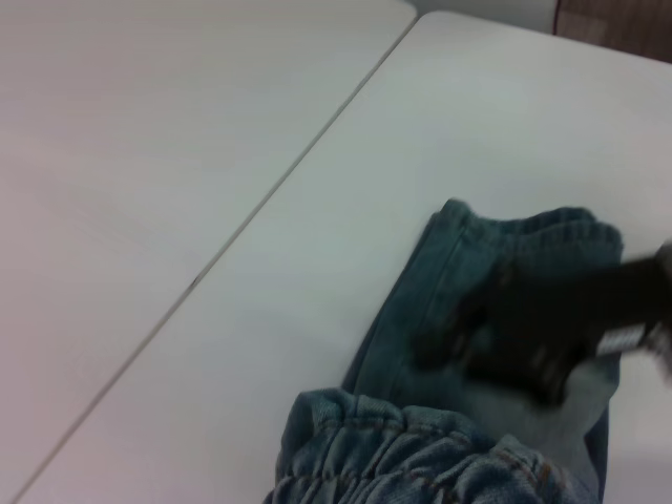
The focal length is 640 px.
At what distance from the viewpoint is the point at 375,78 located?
2.345 feet

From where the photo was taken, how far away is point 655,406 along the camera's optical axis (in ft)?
1.457

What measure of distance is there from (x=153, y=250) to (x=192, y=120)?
18.3cm

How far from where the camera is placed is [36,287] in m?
0.527

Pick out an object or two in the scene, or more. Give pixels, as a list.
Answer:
- elastic waist (420, 467)

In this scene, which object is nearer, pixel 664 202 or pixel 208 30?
pixel 664 202

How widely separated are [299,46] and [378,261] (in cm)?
34.5

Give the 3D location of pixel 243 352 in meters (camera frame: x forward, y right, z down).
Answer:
(0.484, -0.065, 0.074)

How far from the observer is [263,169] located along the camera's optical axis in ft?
2.029

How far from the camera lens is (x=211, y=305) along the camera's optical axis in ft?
1.685

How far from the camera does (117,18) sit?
81.1 centimetres

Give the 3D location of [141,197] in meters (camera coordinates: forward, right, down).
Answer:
(0.596, -0.174, -0.053)

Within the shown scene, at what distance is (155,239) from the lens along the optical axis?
560mm

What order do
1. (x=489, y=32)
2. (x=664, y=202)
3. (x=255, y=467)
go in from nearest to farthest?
(x=255, y=467) < (x=664, y=202) < (x=489, y=32)

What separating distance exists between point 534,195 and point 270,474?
0.343 m

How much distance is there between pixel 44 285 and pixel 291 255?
203mm

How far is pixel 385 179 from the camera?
1.992 feet

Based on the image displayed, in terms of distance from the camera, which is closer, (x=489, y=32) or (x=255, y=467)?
(x=255, y=467)
